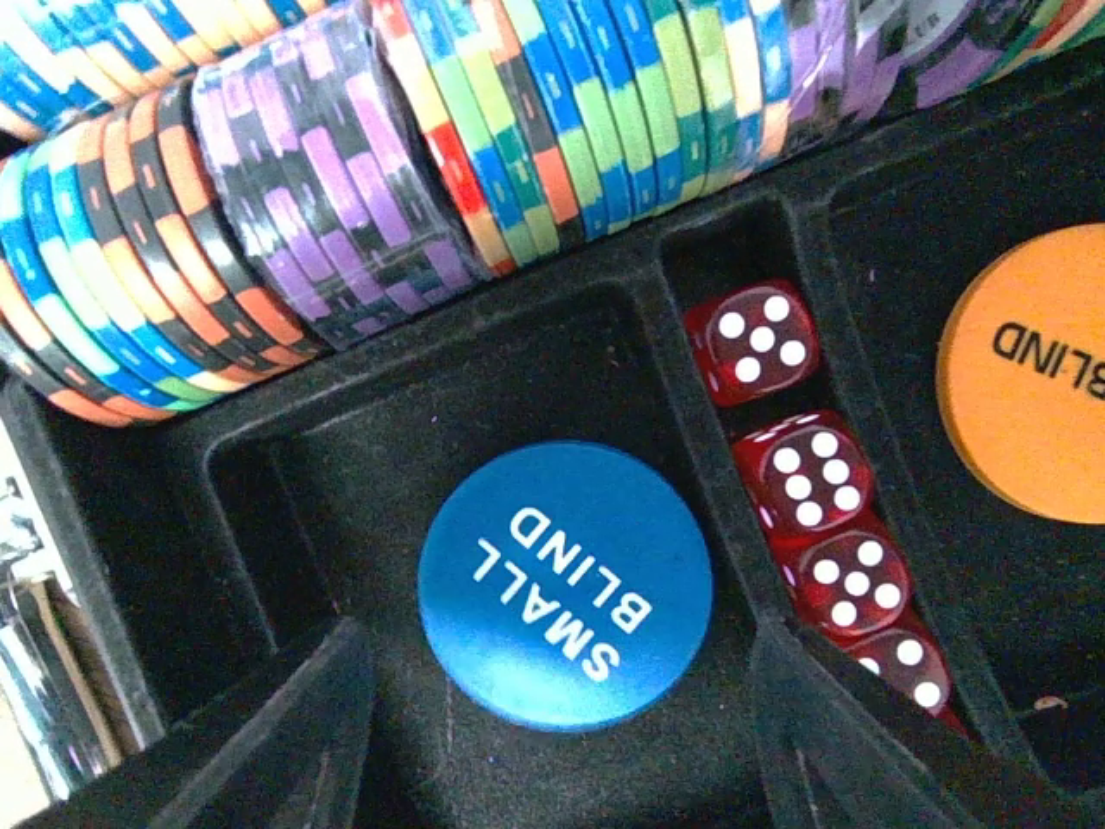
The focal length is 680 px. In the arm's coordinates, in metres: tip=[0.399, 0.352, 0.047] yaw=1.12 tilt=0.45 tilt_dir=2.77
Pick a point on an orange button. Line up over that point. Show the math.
Orange button: pixel (1022, 346)
Going straight down, the gripper lands at: (563, 629)
Offset right in the image ≈ 0.075 m
Offset up in the image ≈ 0.045 m
Image right, in the arm's axes = (cos(yaw), sin(yaw)) = (cos(1.12), sin(1.12)) = (0.436, 0.900)
Image up, in the arm's axes = (-sin(yaw), cos(yaw)) = (-0.900, 0.436)
Move = offset right · image right + offset up · image up = 0.075 · (0.436, 0.900) + 0.045 · (-0.900, 0.436) = (-0.008, 0.087) m
New position = tip + move = (0.399, 0.352) + (-0.008, 0.087) = (0.391, 0.439) m
Distance to move = √((-0.008)² + 0.087²) = 0.087 m
Already lined up (within 0.02 m)? 0.087 ≥ 0.02, so no
